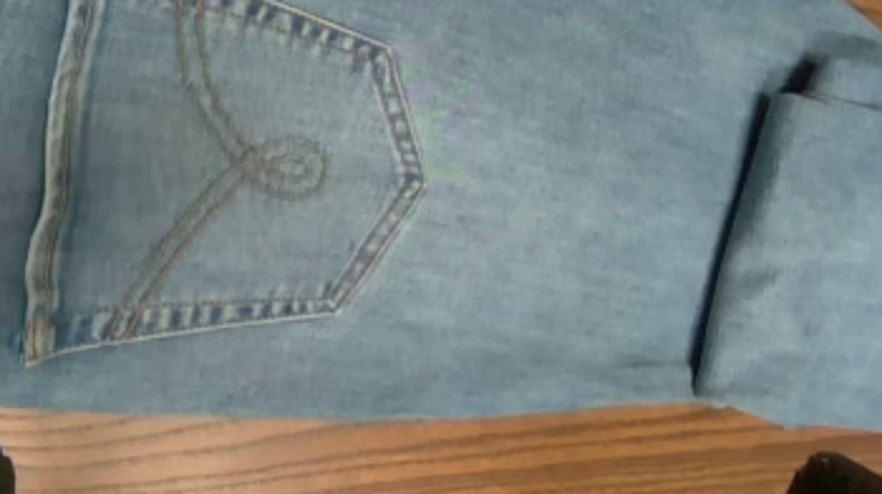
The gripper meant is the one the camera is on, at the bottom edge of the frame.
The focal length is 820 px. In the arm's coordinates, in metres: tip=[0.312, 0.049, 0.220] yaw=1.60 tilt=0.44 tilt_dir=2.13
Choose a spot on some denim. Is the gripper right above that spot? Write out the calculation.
Denim: at (167, 117)
Spot straight below the gripper: (170, 146)
Gap right in the image ≈ -0.001 m
Gap up in the image ≈ 0.011 m
Image right, in the arm's axes = (cos(yaw), sin(yaw)) = (cos(1.60), sin(1.60)) = (-0.029, 1.000)
Image up, in the arm's axes = (-sin(yaw), cos(yaw)) = (-1.000, -0.029)
Move = gap right * image right + gap up * image up = -0.001 * (-0.029, 1.000) + 0.011 * (-1.000, -0.029) = (-0.011, -0.001) m
Target = tip + move = (0.312, 0.049) + (-0.011, -0.001) = (0.301, 0.048) m
Length of the move = sqrt((-0.011)^2 + (-0.001)^2) = 0.011 m
Lined up (within 0.02 m)? 0.011 < 0.02, so yes
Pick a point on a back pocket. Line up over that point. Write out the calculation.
Back pocket: at (235, 165)
Spot straight below the gripper: (170, 146)
Gap right in the image ≈ 0.023 m
Gap up in the image ≈ -0.008 m
Image right, in the arm's axes = (cos(yaw), sin(yaw)) = (cos(1.60), sin(1.60)) = (-0.029, 1.000)
Image up, in the arm's axes = (-sin(yaw), cos(yaw)) = (-1.000, -0.029)
Move = gap right * image right + gap up * image up = 0.023 * (-0.029, 1.000) + (-0.008) * (-1.000, -0.029) = (0.007, 0.023) m
Target = tip + move = (0.312, 0.049) + (0.007, 0.023) = (0.319, 0.072) m
Length of the move = sqrt(0.007^2 + 0.023^2) = 0.024 m
Lined up before the move (within 0.02 m)? 0.024 >= 0.02, so no
